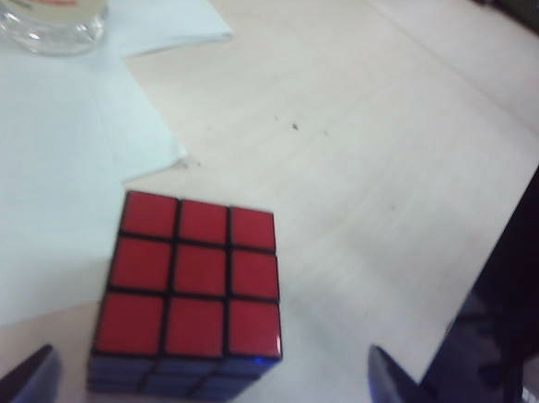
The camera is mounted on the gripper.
[request] A helper must lay a rope straight from the camera to one object. Which requires the longest rope, the cube seen at 187,328 or the bottle seen at 51,3?
[reply] the bottle
[request] Suppose someone exchanges the positions of the cube seen at 187,328 and the bottle seen at 51,3; where would the cube seen at 187,328 sit relative to the bottle seen at 51,3 in the photo, right or left?
[reply] left
[request] If air were blown at the bottle seen at 51,3 from the photo's middle outward, which way would the bottle seen at 51,3 be pushed, right or left?
[reply] left
[request] Suppose the cube seen at 187,328 gets flicked horizontally so it crosses the whole picture before leaving. Does it go left or right?
[reply] right
[request] First claim: the bottle seen at 51,3 is not nearer the camera than the cube seen at 187,328. Second claim: the cube seen at 187,328 is not nearer the camera than the bottle seen at 51,3. Which is mistaken, the first claim or the second claim?
[reply] the second claim
[request] With scissors working down from the picture's top, which of the bottle seen at 51,3 or the cube seen at 187,328 do they reach first?
[reply] the bottle
